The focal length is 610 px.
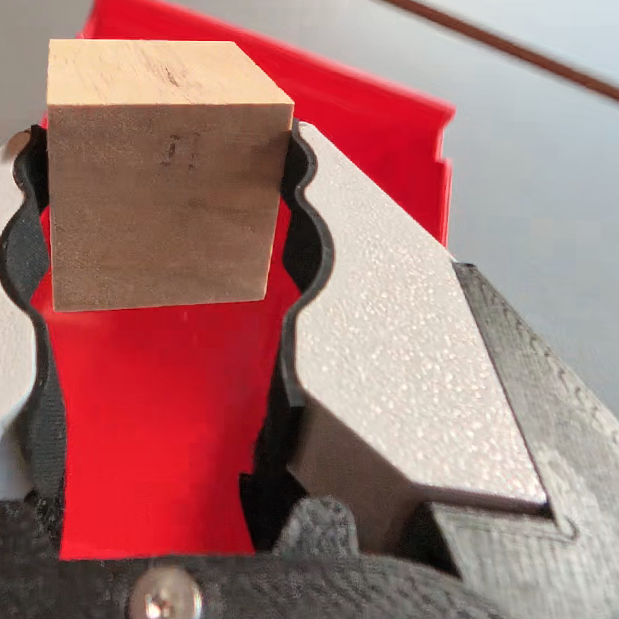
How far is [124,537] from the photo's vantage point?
0.350m

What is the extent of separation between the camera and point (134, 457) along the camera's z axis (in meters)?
0.355

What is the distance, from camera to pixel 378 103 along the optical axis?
351 millimetres

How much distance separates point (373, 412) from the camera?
7.8 centimetres

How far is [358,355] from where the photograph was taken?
8.3 cm

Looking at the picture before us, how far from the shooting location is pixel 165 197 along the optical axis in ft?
0.406

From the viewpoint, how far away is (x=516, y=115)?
1.686 feet

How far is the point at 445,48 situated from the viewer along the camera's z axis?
49.4cm

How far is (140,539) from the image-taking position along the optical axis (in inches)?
13.91
